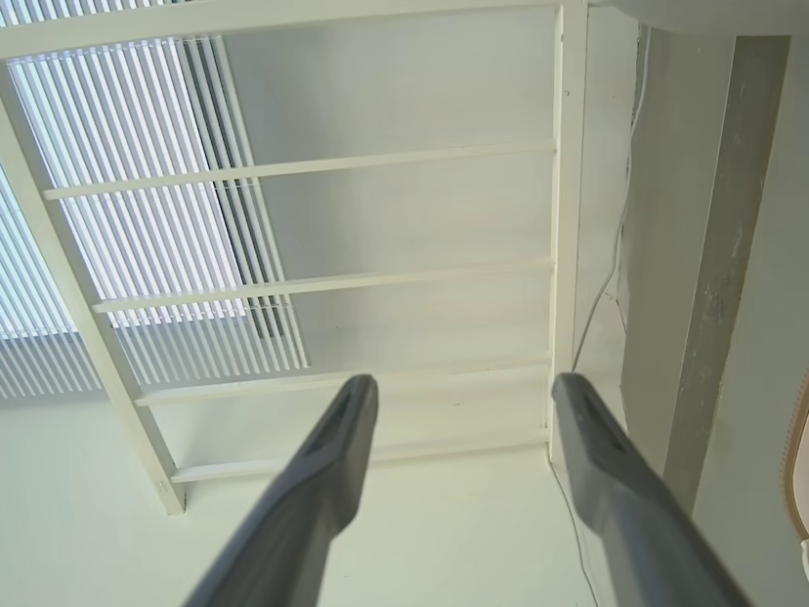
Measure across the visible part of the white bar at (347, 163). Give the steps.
True size ≈ 82.5 cm
Endpoints: (43, 193), (554, 143)
Size in pixels = √((554 − 43)² + (193 − 143)²) = 513 px
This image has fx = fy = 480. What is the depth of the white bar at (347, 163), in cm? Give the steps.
Depth = focal length × true size / size in pixels = 480 × 82.5 / 513 = 77.2 cm
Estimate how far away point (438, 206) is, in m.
1.04
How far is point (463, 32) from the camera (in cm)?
88.5
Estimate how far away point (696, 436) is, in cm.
85.8
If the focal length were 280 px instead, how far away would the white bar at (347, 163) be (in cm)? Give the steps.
Depth = focal length × true size / size in pixels = 280 × 82.5 / 513 = 45.0 cm
